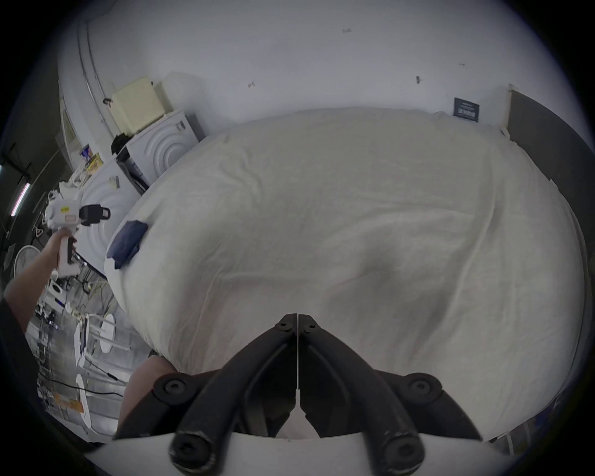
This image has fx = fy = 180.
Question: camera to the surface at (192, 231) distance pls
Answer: approx. 36.0cm

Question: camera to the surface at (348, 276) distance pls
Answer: approx. 22.1cm

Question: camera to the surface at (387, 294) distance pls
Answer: approx. 19.3cm

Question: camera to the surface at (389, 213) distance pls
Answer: approx. 26.1cm

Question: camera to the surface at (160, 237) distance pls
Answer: approx. 39.5cm

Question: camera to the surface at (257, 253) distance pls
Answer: approx. 27.6cm

